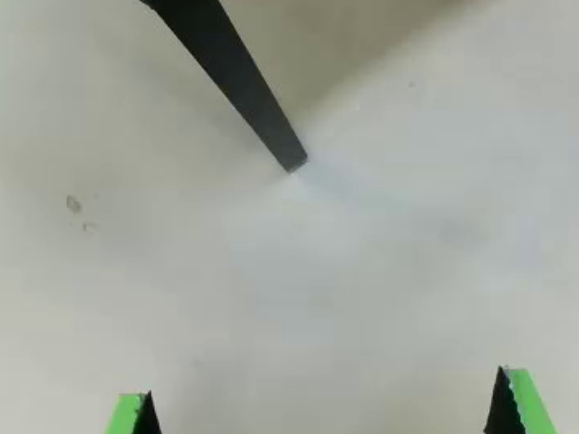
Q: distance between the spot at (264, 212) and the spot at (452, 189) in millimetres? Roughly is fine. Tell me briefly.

Around 79 mm, point to point.

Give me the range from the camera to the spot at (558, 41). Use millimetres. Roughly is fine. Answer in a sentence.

It's roughly 237 mm from the lens.

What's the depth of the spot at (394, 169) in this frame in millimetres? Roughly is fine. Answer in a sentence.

It's roughly 240 mm from the lens.

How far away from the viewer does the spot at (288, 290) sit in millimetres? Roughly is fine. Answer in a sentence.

I'd estimate 240 mm.

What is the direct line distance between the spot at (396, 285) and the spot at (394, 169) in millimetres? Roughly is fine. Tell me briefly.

Around 47 mm, point to point.

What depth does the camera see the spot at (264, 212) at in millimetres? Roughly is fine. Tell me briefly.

Around 245 mm.

